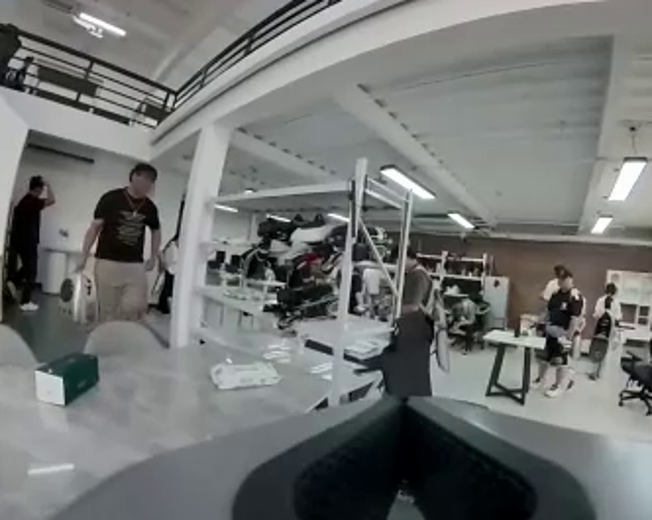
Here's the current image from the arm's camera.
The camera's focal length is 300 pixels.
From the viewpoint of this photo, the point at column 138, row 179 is 2.57 meters away.
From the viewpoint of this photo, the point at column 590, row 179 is 2.75 meters away.
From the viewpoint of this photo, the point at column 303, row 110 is 3.04 meters away.
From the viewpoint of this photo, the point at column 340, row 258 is 1.66 meters away.
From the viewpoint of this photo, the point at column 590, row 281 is 4.16 meters away.
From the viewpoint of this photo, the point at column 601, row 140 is 1.67 meters away.
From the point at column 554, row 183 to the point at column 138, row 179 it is 4.90 meters.
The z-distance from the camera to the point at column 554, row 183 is 3.23 meters.
